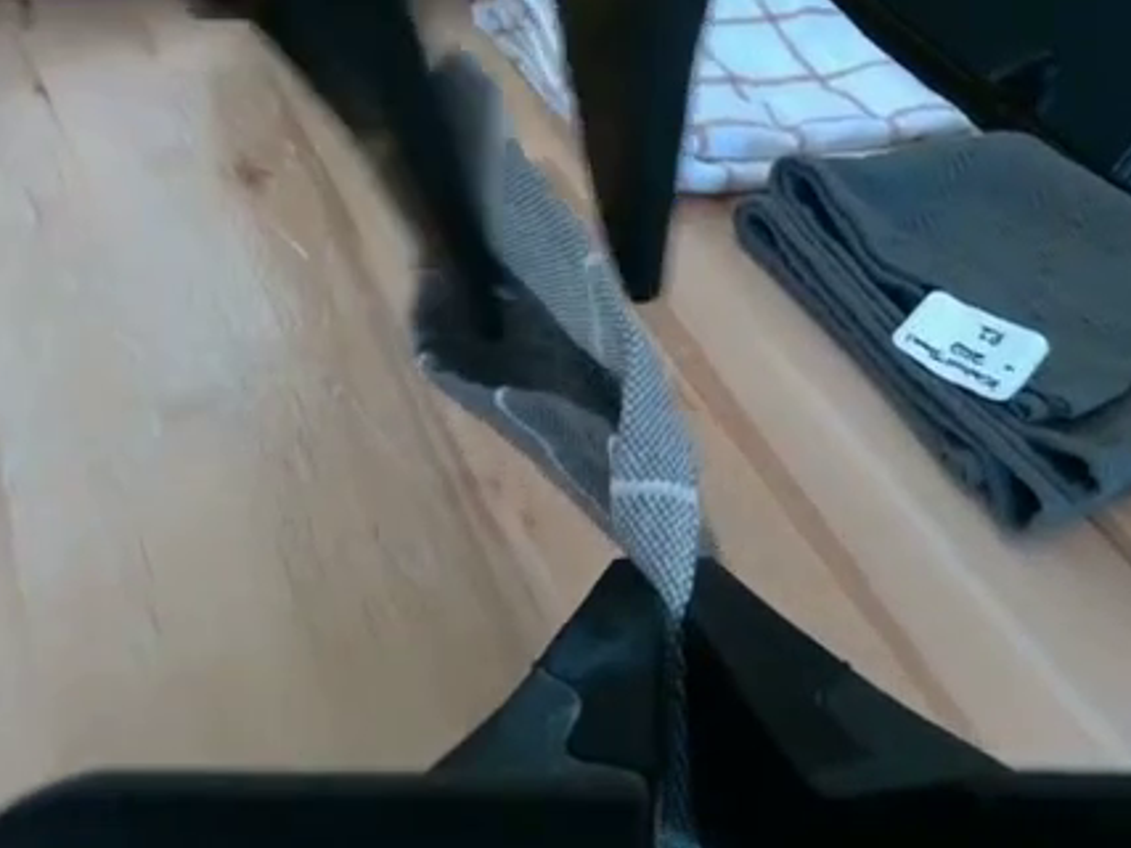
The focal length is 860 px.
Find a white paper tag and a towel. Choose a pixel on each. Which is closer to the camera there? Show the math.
White paper tag: at (978, 353), depth ≈ 33.0 cm
Towel: at (973, 215), depth ≈ 41.4 cm
Depths: 33.0 < 41.4
Answer: white paper tag
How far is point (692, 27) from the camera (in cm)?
14.8
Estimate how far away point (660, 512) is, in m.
0.10
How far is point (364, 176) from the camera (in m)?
0.36
